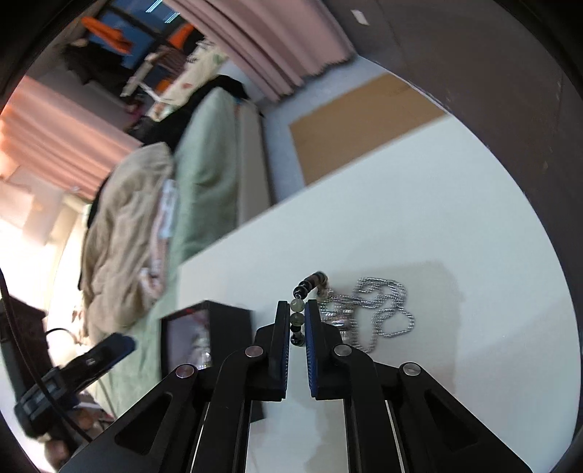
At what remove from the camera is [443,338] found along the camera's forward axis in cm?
11.9

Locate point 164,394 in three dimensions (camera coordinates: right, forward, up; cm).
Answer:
(-4.2, 5.3, -4.7)

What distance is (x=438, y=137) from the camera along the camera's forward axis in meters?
0.163

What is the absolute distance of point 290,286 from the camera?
0.210 metres

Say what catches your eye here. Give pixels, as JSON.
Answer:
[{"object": "silver chain", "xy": [383, 309]}]

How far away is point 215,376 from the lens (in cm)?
7.0

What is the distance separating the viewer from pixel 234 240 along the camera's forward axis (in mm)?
285

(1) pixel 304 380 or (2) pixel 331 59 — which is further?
(2) pixel 331 59

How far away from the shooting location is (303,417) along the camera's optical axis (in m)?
0.152

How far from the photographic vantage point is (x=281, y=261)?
22.7 centimetres

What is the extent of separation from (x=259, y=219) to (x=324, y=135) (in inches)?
34.04

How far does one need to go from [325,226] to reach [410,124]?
31.58 inches

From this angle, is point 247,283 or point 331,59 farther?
point 331,59

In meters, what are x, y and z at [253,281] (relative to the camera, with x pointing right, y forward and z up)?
(-0.045, 0.240, -0.034)

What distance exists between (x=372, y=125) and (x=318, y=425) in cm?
99.6

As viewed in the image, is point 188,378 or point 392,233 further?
point 392,233

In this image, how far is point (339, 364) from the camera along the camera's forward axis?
73mm

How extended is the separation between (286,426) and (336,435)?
1.92 inches
